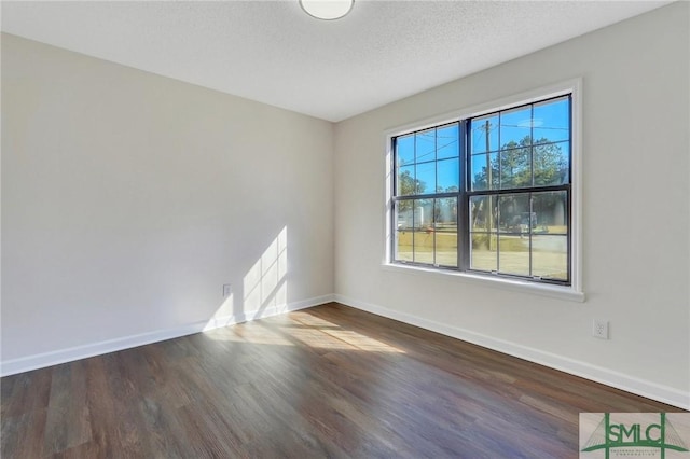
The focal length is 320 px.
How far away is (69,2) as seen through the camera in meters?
2.04

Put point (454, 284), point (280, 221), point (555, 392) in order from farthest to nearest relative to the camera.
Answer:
point (280, 221)
point (454, 284)
point (555, 392)

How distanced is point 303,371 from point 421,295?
5.12 feet

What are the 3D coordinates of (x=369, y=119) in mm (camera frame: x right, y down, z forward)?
(306, -1393, 4000)

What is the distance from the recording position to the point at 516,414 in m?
1.91

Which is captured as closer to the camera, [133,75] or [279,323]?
[133,75]

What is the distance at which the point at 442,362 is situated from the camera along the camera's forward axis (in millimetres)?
2602

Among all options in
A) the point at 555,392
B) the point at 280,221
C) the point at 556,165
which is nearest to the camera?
the point at 555,392

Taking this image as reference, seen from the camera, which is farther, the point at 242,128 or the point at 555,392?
the point at 242,128

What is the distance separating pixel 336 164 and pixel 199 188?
1.90 m

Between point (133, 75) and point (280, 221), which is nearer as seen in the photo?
point (133, 75)

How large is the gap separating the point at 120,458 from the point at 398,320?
271 centimetres

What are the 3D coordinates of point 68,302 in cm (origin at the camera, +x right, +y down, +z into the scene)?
(-227, 60, 260)

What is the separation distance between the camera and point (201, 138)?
328 cm

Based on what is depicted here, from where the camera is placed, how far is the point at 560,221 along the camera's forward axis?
2537mm

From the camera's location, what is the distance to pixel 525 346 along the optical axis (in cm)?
266

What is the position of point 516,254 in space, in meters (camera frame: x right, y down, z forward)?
(1.52, 0.22, 2.79)

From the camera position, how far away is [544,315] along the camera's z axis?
2557 millimetres

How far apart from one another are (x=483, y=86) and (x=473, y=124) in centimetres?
34

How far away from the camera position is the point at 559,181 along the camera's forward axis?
2.54 meters

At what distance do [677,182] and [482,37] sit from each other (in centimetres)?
160

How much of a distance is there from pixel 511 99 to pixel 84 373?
4070mm

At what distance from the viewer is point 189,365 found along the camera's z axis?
2551 millimetres
